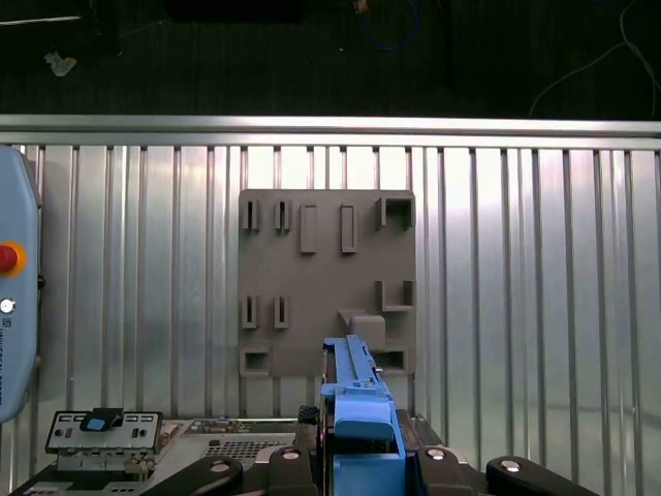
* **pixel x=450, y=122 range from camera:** 50.0 cm
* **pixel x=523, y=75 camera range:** 136.4 cm
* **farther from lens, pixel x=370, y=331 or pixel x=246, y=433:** Pixel x=246, y=433
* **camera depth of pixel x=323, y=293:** 47.4 cm
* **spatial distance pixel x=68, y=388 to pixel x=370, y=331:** 37.1 cm
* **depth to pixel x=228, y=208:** 48.4 cm
